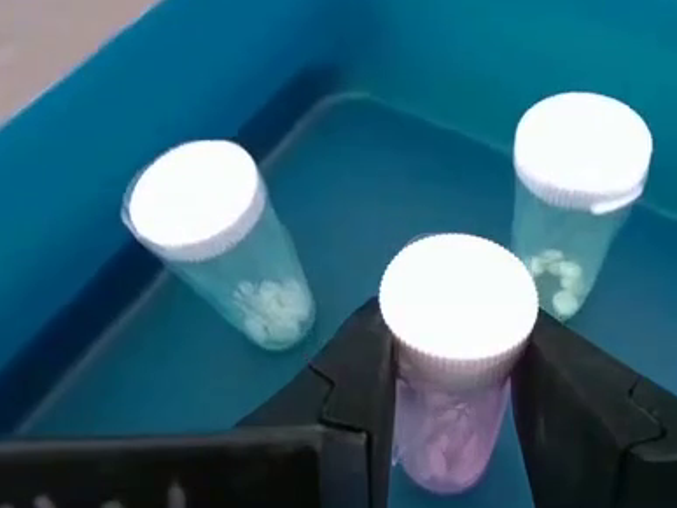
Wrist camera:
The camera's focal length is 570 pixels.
What would you say the width of the white cap at (583, 137) is, in centimetres? Round it.
=> About 3 cm.
distance from camera to the white cap at (583, 137), in centimetres? Round it.
=> About 11 cm.
Where along the depth axis is the pink bottle, counting from the camera, in centimetres? Round it.
=> About 9 cm.
